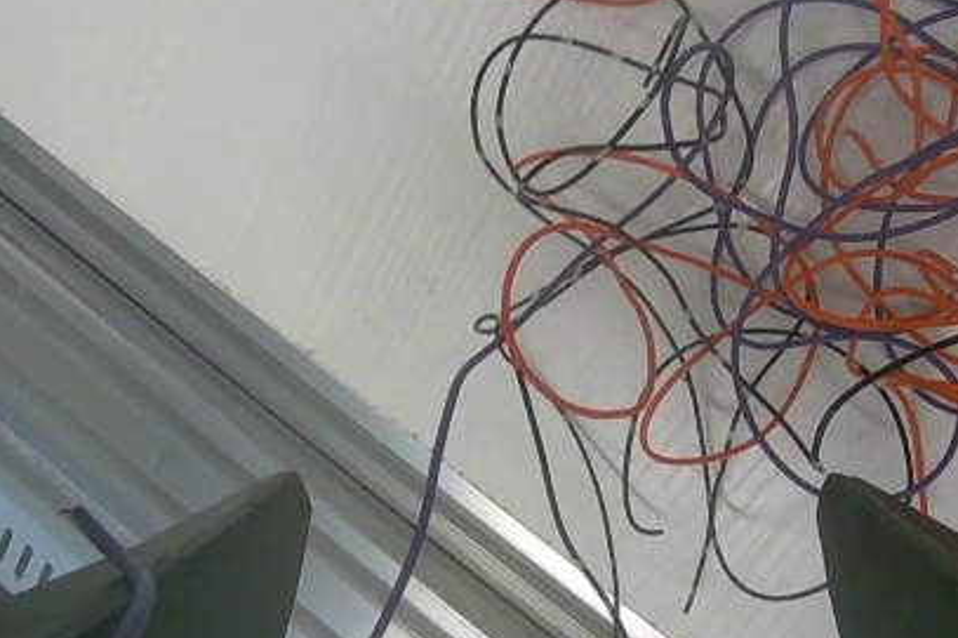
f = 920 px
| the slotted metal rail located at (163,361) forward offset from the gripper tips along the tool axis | 0.131 m. |
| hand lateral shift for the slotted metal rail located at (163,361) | Left by 0.143 m. |
